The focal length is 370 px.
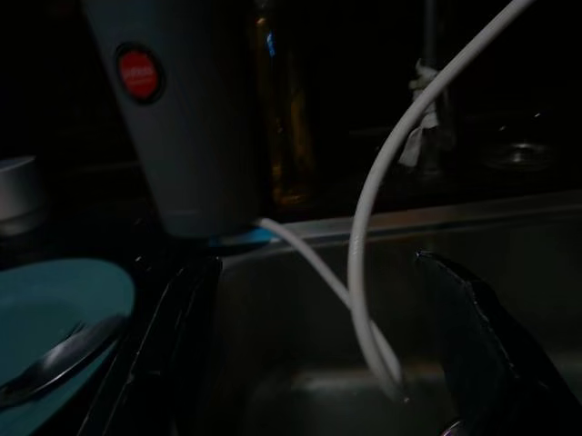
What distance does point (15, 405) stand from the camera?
0.656ft

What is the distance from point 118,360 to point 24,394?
0.19 meters

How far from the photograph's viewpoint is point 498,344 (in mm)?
71

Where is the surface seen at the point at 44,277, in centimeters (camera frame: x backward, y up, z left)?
(-31.3, -5.8, 21.0)

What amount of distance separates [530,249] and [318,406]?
283mm

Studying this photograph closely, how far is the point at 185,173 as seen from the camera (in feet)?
1.11

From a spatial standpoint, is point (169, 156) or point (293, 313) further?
point (293, 313)

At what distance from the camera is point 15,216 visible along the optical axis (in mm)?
449

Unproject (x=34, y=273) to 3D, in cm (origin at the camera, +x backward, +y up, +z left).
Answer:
(-31.6, -5.5, 22.1)

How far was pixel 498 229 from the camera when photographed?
371 mm

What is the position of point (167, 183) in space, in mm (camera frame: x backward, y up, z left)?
(-349, 25, 116)

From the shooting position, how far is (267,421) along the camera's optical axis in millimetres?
398

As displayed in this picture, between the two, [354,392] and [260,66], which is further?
[354,392]

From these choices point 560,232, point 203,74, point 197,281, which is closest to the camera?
point 197,281

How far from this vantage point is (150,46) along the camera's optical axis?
291 millimetres

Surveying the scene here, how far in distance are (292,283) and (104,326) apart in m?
0.20

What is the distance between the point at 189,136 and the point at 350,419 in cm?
33.7

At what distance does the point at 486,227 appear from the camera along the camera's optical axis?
1.220 feet

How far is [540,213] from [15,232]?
601 mm

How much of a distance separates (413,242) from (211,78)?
0.25 metres

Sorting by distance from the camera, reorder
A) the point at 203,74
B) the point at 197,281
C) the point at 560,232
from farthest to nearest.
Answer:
the point at 560,232 > the point at 203,74 > the point at 197,281

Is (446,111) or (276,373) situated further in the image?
(276,373)

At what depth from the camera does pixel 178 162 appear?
0.33 meters
